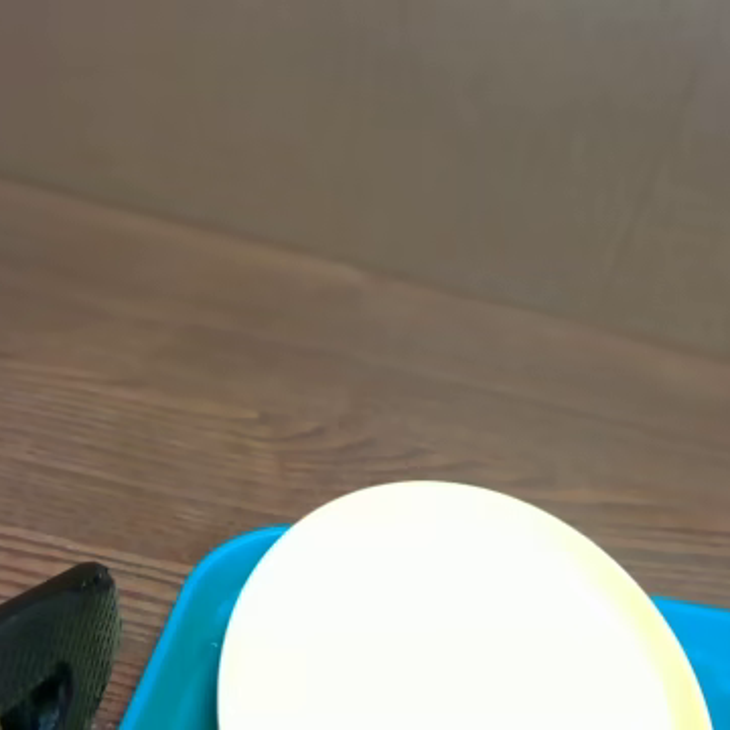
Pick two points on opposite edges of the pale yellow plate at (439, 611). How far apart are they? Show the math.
Physical span: about 17.6 cm
Edge pixels: (236, 606), (651, 606)
Span in pixels = 651 - 236 = 415 px
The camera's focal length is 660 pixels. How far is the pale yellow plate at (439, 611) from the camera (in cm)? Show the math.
Depth = focal length * physical span / span in pixels = 660 * 17.6 / 415 = 28.0 cm
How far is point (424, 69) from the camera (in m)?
0.54
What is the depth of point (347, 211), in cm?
60.0
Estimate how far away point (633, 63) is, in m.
0.53
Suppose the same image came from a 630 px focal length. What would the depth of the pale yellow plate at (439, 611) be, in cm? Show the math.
Depth = focal length * physical span / span in pixels = 630 * 17.6 / 415 = 26.7 cm
